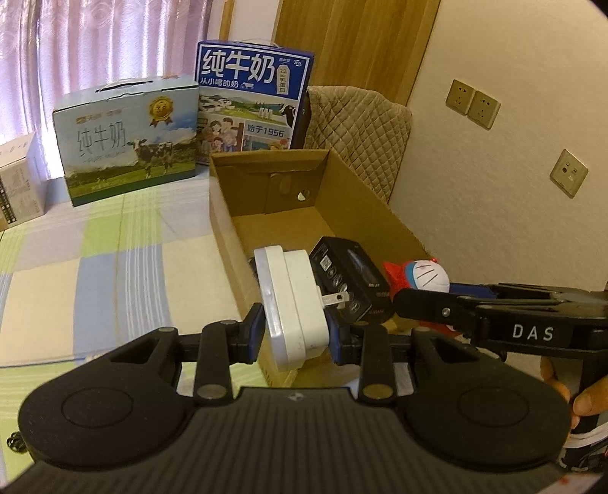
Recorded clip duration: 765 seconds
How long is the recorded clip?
765 seconds
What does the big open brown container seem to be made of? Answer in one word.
Cardboard
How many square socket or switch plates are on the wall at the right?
There are three plates on the wall.
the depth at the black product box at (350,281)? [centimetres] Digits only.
36.0
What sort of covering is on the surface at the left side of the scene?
It is a checked cloth in pale green, blue and cream.
